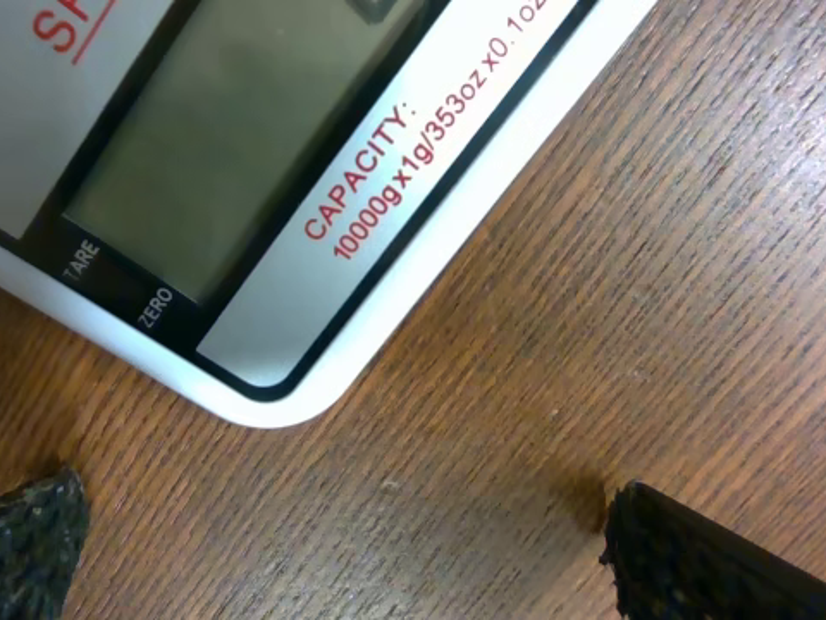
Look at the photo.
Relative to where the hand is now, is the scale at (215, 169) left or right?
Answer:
left
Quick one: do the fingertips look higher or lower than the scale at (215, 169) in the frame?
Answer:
lower
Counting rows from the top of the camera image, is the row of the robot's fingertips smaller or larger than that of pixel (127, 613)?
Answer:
smaller
